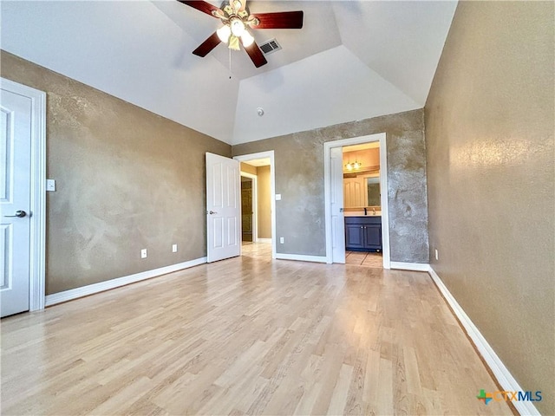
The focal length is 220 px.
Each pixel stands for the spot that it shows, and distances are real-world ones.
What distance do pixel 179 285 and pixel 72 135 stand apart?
2027 millimetres

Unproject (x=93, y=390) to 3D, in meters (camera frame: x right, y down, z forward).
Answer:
(-0.90, 0.90, 1.08)

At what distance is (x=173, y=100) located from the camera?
316 centimetres

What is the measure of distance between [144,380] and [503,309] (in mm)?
1848

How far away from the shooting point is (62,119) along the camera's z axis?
7.49 feet

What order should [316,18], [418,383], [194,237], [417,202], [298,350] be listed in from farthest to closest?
[194,237] > [417,202] > [316,18] > [298,350] > [418,383]

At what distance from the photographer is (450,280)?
2.02 meters

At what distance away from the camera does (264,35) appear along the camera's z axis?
2.64 metres

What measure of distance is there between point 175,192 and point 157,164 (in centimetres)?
51

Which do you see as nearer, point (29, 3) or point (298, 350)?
point (298, 350)

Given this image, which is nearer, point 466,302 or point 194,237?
point 466,302

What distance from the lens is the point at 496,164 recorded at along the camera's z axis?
1108 millimetres

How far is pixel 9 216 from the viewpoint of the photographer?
194cm

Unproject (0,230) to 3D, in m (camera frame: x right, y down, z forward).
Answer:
(-2.40, 0.20, 1.90)

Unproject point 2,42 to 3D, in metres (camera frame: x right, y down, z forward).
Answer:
(-2.38, -1.43, 1.90)

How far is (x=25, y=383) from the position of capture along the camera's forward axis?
1129 mm

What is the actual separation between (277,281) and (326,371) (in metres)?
1.64

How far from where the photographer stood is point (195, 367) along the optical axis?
1229 mm

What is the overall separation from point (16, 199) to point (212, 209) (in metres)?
2.33

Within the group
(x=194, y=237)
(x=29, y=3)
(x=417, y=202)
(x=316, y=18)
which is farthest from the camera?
(x=194, y=237)

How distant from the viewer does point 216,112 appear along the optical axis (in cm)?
376

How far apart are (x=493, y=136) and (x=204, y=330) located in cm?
215

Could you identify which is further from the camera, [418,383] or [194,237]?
[194,237]
